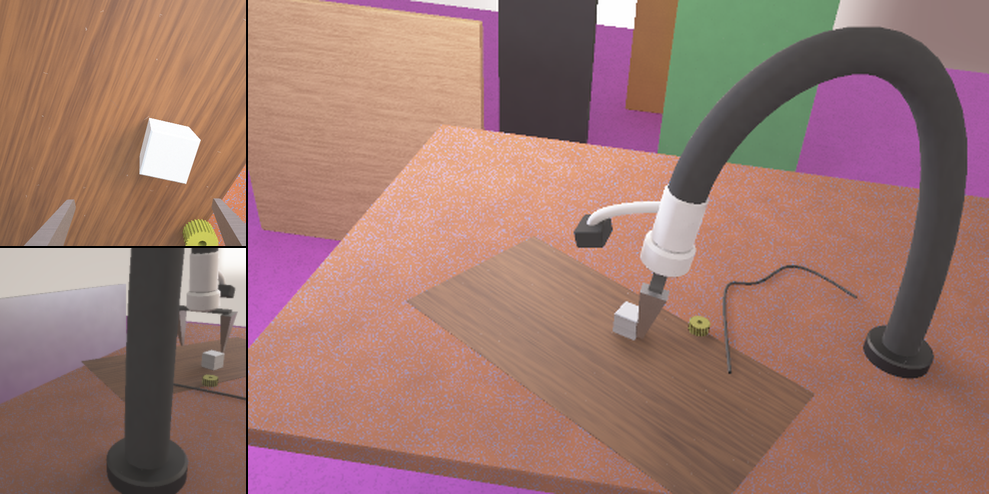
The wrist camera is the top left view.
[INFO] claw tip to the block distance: 4 cm
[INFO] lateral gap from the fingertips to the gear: right by 5 cm
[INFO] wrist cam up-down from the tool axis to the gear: down by 6 cm
